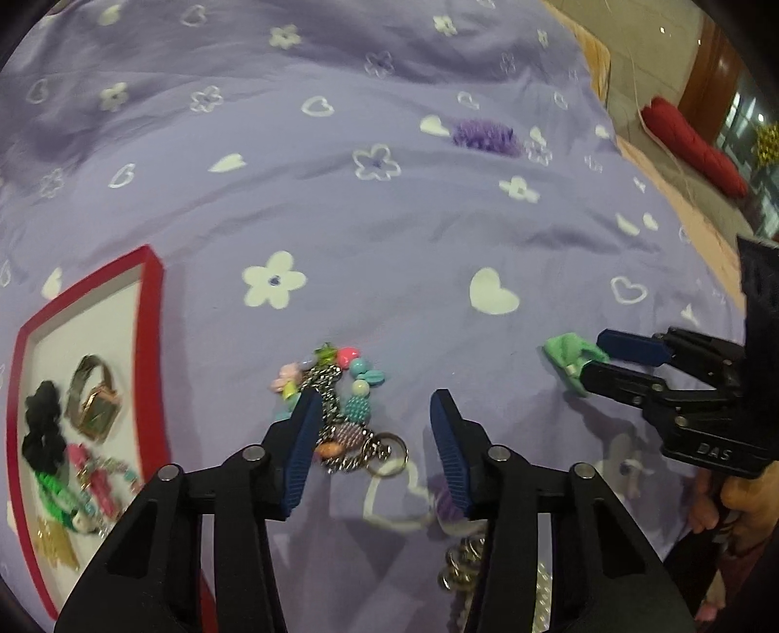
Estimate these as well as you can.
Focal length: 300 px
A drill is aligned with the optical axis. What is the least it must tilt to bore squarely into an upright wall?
61°.
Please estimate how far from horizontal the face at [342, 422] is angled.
7°.
